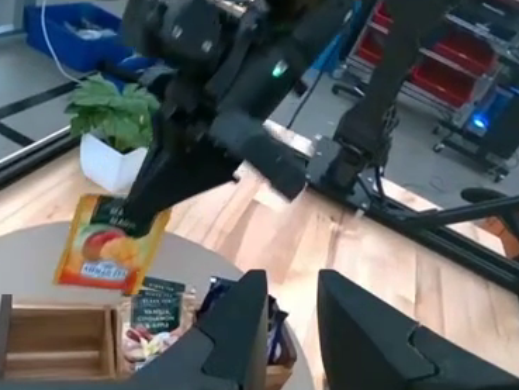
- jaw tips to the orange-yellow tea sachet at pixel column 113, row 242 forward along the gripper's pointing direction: 190mm
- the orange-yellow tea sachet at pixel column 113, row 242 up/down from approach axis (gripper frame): down by 70mm
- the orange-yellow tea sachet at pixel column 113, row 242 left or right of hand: left
